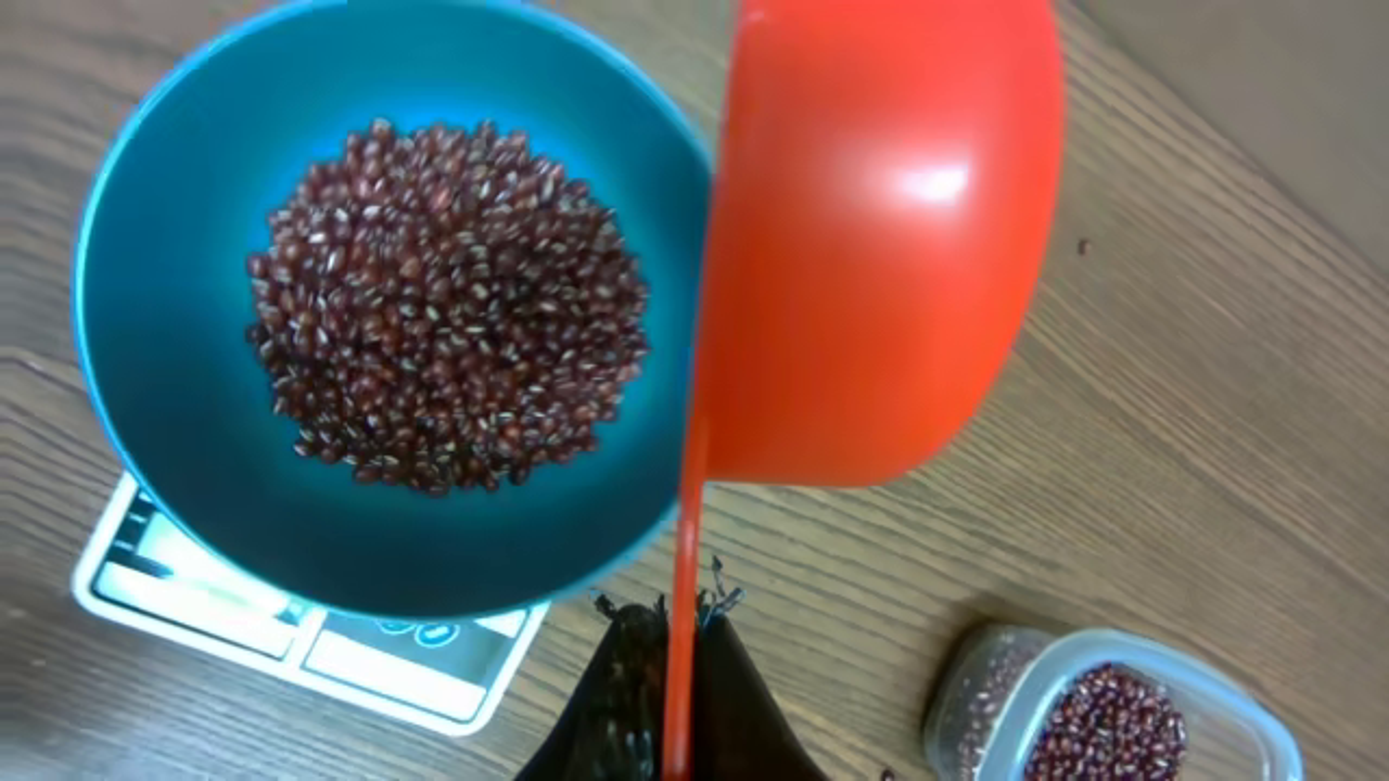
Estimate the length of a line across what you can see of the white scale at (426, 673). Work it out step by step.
Physical size: about 15.2 cm
Opposite edges: (89, 544), (513, 673)
Size in pixels = sqrt((513 - 89)^2 + (673 - 544)^2) = 443 px
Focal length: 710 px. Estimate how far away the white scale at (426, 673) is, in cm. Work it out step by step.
Depth = focal length * physical size / size in pixels = 710 * 15.2 / 443 = 24.4 cm
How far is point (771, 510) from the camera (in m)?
0.319
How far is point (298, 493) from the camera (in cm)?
21.2
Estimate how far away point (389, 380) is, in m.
0.224
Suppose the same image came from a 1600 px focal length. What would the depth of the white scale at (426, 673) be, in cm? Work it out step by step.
Depth = focal length * physical size / size in pixels = 1600 * 15.2 / 443 = 54.9 cm
